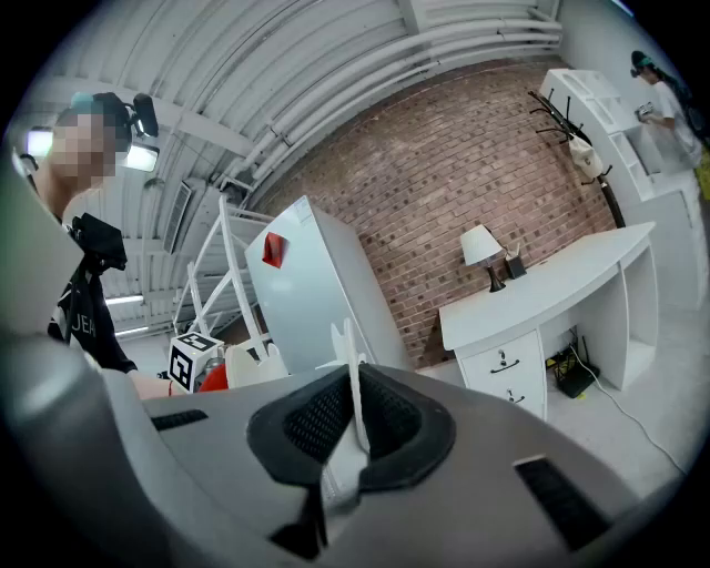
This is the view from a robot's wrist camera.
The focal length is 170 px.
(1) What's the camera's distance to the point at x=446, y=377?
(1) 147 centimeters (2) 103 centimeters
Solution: (2)
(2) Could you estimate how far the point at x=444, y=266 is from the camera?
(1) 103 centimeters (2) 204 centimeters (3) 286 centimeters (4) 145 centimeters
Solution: (1)
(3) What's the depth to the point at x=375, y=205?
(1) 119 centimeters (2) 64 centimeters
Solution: (1)
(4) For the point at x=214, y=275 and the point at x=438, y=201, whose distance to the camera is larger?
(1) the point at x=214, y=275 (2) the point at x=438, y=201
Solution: (1)
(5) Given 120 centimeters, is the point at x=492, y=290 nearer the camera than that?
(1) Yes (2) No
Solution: (1)
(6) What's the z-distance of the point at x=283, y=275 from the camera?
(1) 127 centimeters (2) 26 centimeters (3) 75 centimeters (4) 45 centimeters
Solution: (3)
